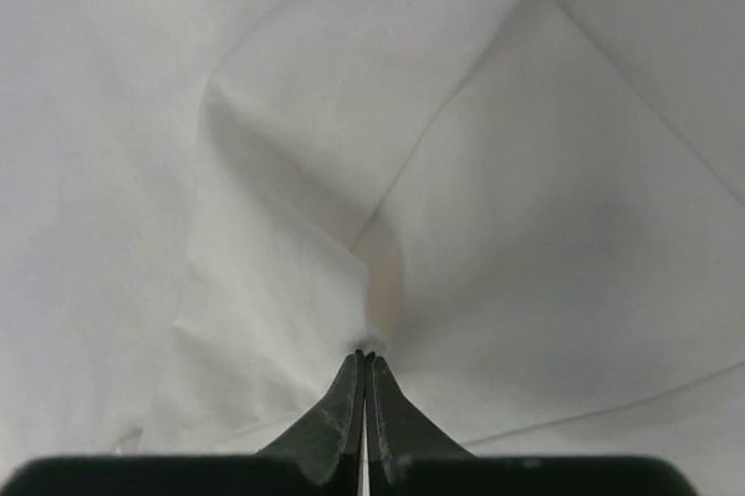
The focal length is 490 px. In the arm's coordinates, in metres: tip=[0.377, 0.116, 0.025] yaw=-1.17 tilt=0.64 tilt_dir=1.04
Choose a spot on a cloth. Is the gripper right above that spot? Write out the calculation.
Cloth: at (496, 193)
Spot straight below the gripper: (380, 351)
Offset right in the picture: about 0.033 m
Offset up in the picture: about 0.052 m
Picture right, in the arm's axes = (cos(yaw), sin(yaw)) = (cos(-1.17), sin(-1.17)) = (0.390, -0.921)
Picture up, in the arm's axes = (-sin(yaw), cos(yaw)) = (0.921, 0.390)
Move = offset right * picture right + offset up * picture up = 0.033 * (0.390, -0.921) + 0.052 * (0.921, 0.390) = (0.061, -0.010) m
New position = tip + move = (0.377, 0.116) + (0.061, -0.010) = (0.438, 0.106) m
Length of the move = sqrt(0.061^2 + (-0.010)^2) = 0.062 m
Lined up (within 0.02 m)? 0.062 >= 0.02, so no
